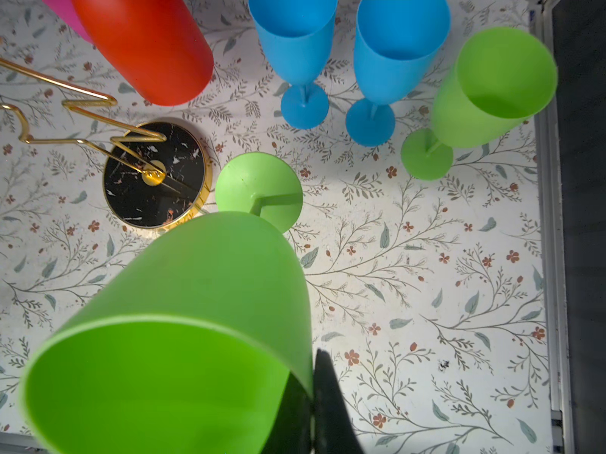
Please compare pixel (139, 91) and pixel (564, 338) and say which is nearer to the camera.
pixel (139, 91)
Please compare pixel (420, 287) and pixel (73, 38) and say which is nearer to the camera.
pixel (420, 287)
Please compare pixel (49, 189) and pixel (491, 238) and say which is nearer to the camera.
pixel (491, 238)
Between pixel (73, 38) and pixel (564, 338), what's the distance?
910 millimeters
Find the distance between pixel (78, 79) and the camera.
434 millimeters
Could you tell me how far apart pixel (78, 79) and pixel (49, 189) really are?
178 millimeters
